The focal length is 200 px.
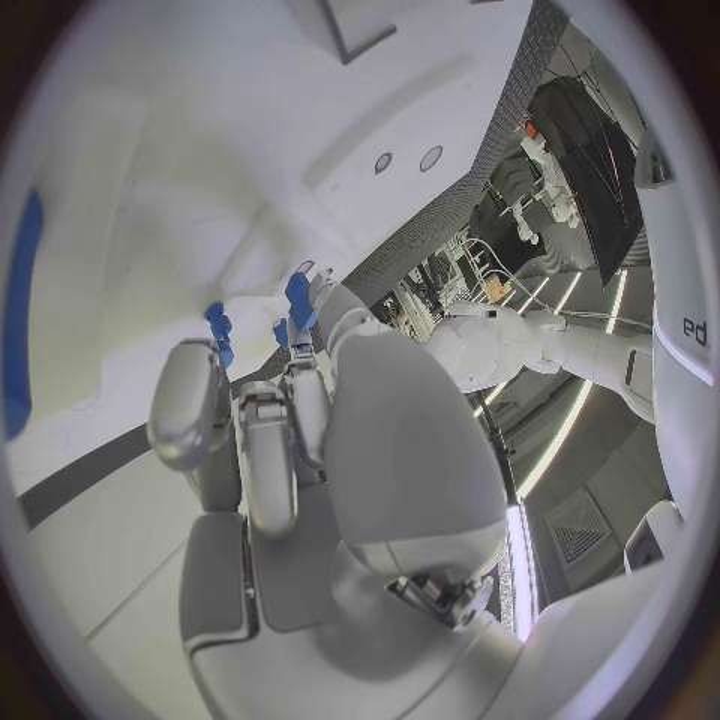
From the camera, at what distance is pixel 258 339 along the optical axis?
224 millimetres

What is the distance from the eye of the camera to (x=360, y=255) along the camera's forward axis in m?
0.219

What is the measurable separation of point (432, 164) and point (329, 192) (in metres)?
0.098

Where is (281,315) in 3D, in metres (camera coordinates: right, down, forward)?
(-0.080, -0.040, 0.213)

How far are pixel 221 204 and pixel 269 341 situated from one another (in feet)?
0.671

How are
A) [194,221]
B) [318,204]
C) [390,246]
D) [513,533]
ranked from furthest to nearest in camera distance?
1. [513,533]
2. [390,246]
3. [318,204]
4. [194,221]

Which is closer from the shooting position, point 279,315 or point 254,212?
point 254,212

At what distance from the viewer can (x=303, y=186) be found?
3.45 inches

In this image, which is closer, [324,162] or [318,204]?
[324,162]

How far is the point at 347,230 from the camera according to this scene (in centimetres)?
15.2

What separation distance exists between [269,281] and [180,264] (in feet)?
0.236

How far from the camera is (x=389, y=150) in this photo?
0.311ft

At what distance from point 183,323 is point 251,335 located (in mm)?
97

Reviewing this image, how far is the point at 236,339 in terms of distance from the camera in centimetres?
17.9

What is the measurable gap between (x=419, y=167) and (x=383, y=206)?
0.040m

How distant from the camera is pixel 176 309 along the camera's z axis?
3.47 inches

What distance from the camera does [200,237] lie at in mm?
69

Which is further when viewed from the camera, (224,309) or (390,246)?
(390,246)

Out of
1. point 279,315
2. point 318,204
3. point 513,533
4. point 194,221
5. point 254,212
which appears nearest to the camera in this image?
point 194,221

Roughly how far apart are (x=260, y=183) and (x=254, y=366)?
10.84 inches

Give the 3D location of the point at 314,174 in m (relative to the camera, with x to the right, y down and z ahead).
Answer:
(-0.020, -0.075, 0.085)

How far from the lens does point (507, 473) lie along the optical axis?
1.751 ft

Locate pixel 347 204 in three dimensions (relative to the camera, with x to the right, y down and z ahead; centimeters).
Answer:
(-0.4, -8.4, 12.2)
